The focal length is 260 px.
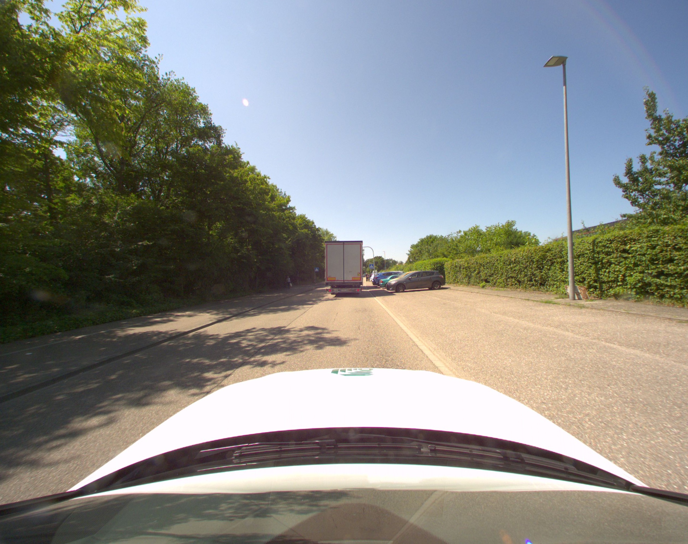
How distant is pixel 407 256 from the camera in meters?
64.5

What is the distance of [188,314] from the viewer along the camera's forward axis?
468 inches

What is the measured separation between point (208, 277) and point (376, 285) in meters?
16.4

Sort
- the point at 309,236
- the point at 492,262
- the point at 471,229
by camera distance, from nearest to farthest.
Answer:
1. the point at 492,262
2. the point at 471,229
3. the point at 309,236

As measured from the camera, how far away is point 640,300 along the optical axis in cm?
767

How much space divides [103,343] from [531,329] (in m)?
10.7

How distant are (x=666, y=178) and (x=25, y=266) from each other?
19537mm

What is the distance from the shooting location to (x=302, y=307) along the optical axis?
43.7 feet

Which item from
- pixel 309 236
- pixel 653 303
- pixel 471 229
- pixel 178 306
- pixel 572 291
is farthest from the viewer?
pixel 309 236

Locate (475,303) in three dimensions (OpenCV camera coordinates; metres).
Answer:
(5.33, 1.36, 10.79)

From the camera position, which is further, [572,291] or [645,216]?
[572,291]

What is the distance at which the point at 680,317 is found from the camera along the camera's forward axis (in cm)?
571

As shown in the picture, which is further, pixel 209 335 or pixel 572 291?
pixel 572 291

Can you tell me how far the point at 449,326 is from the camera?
6865 millimetres

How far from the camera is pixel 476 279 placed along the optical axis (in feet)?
58.6

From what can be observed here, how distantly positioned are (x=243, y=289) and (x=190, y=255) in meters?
8.16

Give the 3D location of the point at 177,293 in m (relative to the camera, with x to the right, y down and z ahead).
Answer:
(-10.91, 1.45, 16.39)

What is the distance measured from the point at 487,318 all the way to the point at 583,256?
5.14 m

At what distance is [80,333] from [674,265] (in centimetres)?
1702

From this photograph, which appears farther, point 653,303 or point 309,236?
point 309,236

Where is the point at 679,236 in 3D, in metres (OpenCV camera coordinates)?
(8.47, -0.86, 6.60)

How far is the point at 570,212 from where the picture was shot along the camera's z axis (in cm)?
896

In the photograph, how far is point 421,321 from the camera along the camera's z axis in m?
7.93
